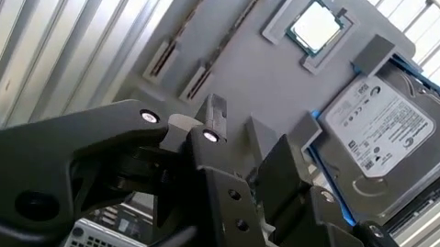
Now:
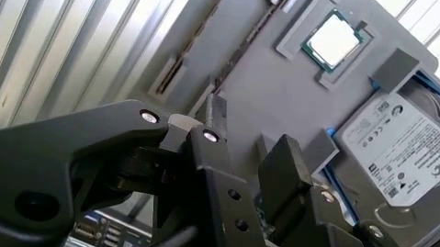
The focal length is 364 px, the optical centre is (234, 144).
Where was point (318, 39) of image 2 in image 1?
[301, 25]
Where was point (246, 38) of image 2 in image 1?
[234, 23]
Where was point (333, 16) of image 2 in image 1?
[315, 3]
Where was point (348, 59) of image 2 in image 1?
[330, 44]
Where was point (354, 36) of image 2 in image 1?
[335, 22]
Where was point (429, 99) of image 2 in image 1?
[403, 80]
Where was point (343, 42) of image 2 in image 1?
[324, 28]
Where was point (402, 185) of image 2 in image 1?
[377, 158]
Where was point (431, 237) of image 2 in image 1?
[400, 202]
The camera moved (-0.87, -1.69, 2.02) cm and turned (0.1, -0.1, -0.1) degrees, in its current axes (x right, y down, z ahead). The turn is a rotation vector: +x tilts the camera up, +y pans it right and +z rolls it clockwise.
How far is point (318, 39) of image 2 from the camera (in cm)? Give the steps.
Same point in image 1: (301, 25)
Lens distortion: small
With the camera's turn undone = (301, 25) rotated by (-0.1, 0.1, 0.1) degrees = (302, 26)
Disparity in x = 302 - 318 = -16 px
Pixels from centre = 302 - 234 = 68 px
Depth = (focal length * move right - pixels from centre * move ahead) / disparity = (364 * (-0.87) - 68 * 2.02) / (-16) = (-316.68 - 137.36) / (-16) = -454.04 / (-16) = 28.4 cm
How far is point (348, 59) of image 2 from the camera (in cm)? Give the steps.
Same point in image 1: (330, 44)
Lens distortion: small
With the camera's turn undone = (330, 44) rotated by (-0.1, 0.1, 0.1) degrees = (331, 45)
Disparity in x = 331 - 348 = -17 px
Pixels from centre = 331 - 234 = 97 px
Depth = (focal length * move right - pixels from centre * move ahead) / disparity = (364 * (-0.87) - 97 * 2.02) / (-17) = (-316.68 - 195.94) / (-17) = -512.62 / (-17) = 30.2 cm
